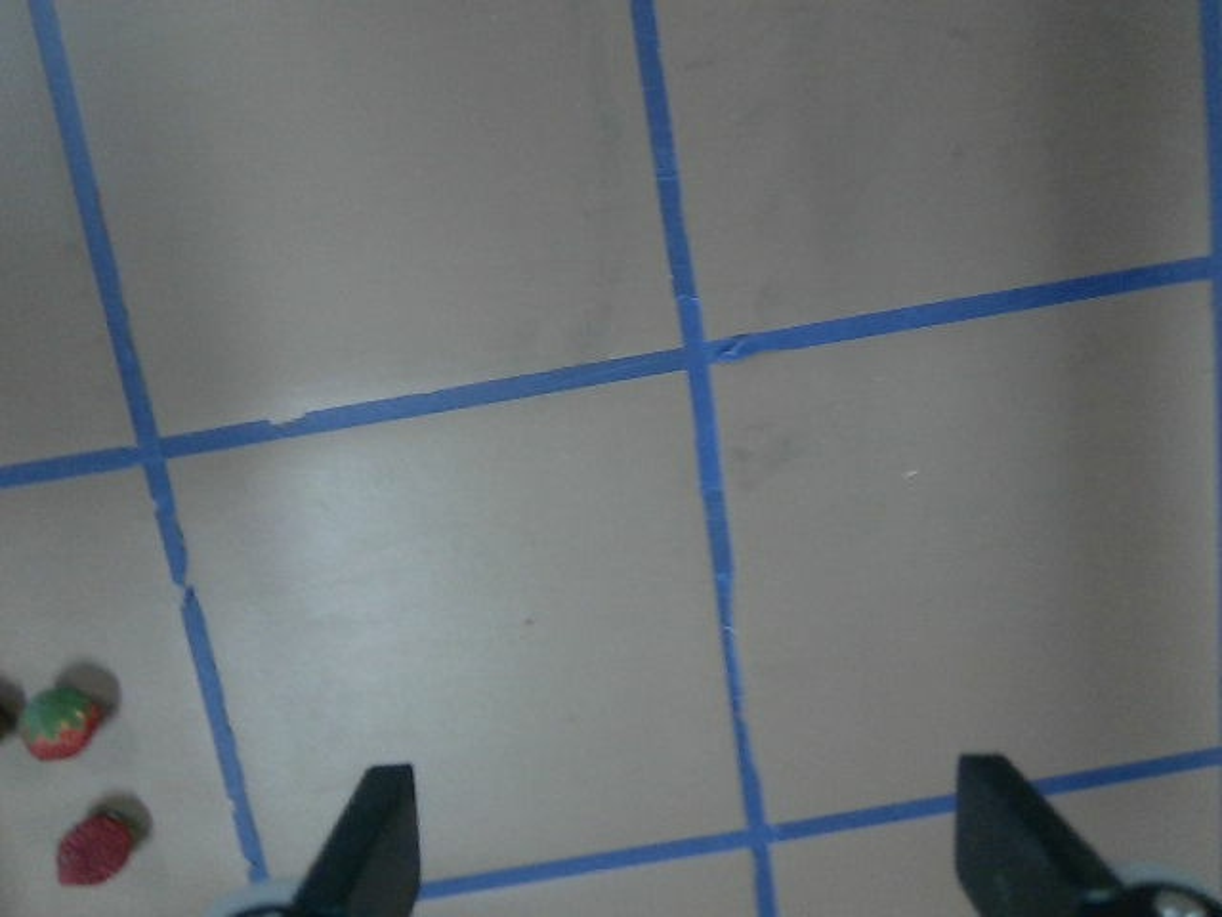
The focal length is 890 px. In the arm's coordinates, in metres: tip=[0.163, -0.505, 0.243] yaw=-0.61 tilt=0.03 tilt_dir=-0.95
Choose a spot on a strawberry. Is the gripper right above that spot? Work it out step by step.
Strawberry: pixel (58, 725)
Going straight down, the gripper lands at: (628, 525)
Offset right in the image ≈ -0.256 m
Offset up in the image ≈ -0.079 m
Image right, in the arm's axes = (cos(yaw), sin(yaw)) = (cos(-0.61), sin(-0.61)) = (0.820, -0.573)
Image up, in the arm's axes = (-sin(yaw), cos(yaw)) = (0.573, 0.820)
Move = offset right * image right + offset up * image up = -0.256 * (0.820, -0.573) + (-0.079) * (0.573, 0.820) = (-0.255, 0.082) m
Goal = tip + move = (0.163, -0.505) + (-0.255, 0.082) = (-0.092, -0.423) m
Length of the move = sqrt((-0.255)^2 + 0.082^2) = 0.268 m
Lined up (within 0.02 m)? 0.268 >= 0.02, so no
